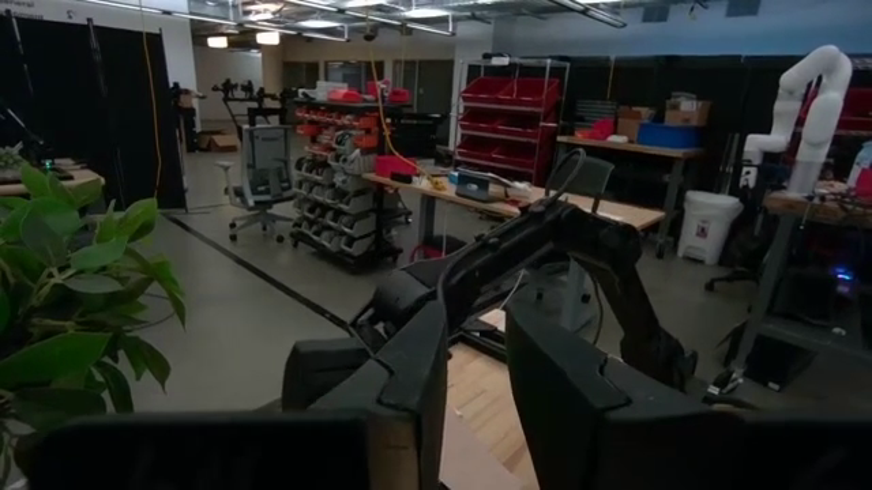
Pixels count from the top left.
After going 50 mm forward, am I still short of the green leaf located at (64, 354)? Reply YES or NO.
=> YES
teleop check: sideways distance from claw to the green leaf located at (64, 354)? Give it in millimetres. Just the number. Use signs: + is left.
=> 195
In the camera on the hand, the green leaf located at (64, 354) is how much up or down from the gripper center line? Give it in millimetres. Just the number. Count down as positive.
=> 68
